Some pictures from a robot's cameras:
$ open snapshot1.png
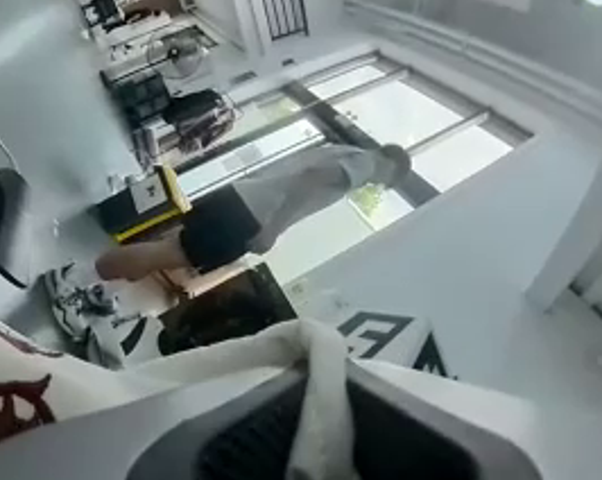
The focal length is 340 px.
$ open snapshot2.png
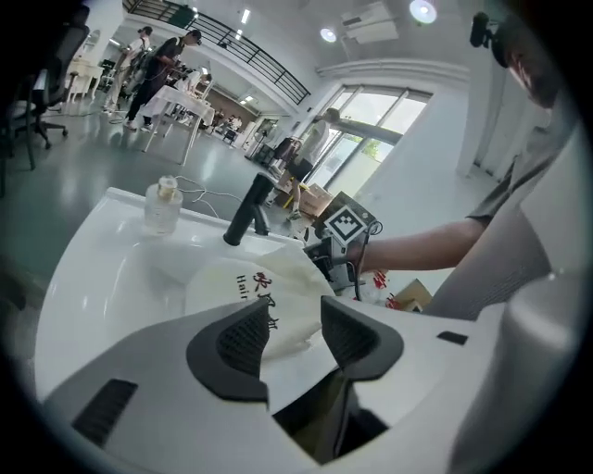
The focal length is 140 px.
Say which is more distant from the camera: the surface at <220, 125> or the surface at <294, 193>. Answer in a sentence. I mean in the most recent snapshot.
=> The surface at <220, 125>, it's more distant.
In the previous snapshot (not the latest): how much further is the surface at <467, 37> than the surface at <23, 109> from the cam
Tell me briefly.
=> About 2.35 metres further away.
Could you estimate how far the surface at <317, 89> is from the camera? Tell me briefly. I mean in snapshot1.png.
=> About 5.01 metres from the camera.
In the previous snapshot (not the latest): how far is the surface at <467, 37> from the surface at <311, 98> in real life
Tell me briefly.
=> Close to 2.38 metres.
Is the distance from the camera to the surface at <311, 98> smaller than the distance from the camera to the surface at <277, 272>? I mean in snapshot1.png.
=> no
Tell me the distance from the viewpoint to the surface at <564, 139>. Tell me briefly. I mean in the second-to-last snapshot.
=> Estimated at 3.05 metres.
